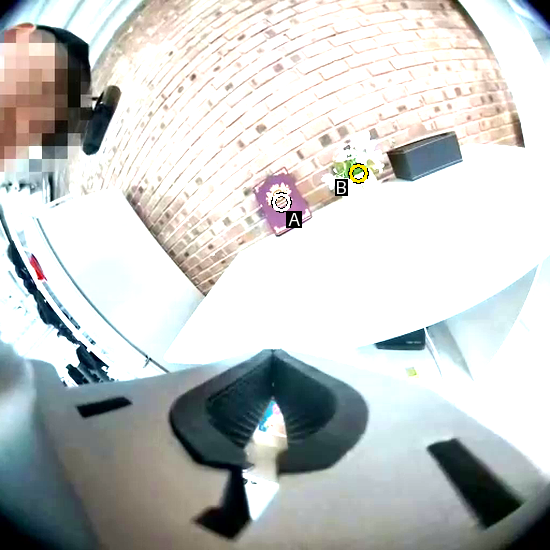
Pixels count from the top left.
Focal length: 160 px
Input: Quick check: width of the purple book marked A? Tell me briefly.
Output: Somewhere near 15.6 centimetres.
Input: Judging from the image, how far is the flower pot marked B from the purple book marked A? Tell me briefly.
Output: About 27.8 centimetres, straight-line.
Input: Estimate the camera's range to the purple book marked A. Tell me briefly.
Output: 57.4 centimetres, roughly.
